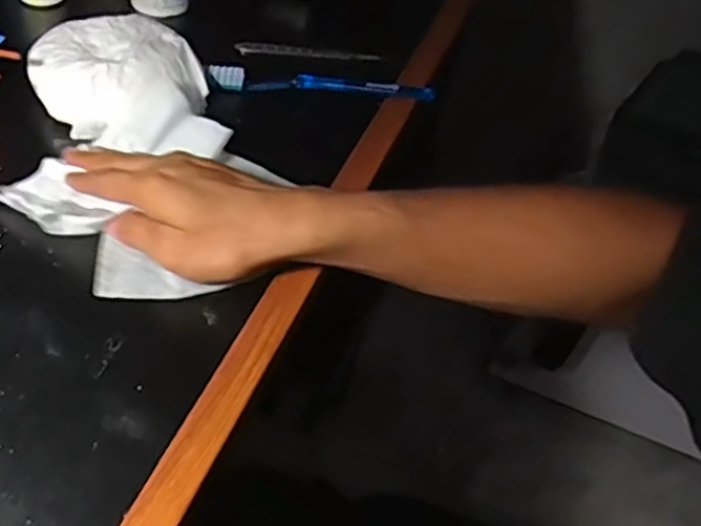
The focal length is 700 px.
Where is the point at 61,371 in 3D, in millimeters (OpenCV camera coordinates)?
(-161, 60, 362)

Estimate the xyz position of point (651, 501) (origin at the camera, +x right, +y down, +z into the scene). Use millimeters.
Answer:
(491, 407, 1299)

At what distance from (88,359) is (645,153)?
2.968 ft

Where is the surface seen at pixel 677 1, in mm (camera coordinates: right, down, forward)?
(406, -336, 1036)

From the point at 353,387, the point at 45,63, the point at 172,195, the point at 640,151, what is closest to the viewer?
the point at 172,195

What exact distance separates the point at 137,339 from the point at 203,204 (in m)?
0.087

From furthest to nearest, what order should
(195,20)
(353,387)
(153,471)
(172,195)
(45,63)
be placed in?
(353,387) → (195,20) → (45,63) → (172,195) → (153,471)

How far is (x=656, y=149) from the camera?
1.067m

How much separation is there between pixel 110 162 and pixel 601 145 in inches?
32.09

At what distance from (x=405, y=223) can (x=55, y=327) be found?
21.0 cm

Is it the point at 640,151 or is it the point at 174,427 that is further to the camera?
the point at 640,151

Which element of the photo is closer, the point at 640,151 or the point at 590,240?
the point at 590,240

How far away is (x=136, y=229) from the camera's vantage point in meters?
0.411

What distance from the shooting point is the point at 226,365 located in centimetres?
38.2

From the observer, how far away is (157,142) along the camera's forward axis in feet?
1.618

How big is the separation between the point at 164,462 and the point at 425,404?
109.6 cm

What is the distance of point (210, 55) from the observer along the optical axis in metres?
0.650

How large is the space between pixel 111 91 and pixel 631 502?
1168 mm

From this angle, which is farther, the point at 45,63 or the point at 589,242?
the point at 45,63

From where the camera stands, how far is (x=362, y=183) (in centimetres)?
60.9

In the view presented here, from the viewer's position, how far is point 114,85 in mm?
489

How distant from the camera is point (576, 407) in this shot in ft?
4.486

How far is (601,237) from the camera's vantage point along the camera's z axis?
427 mm
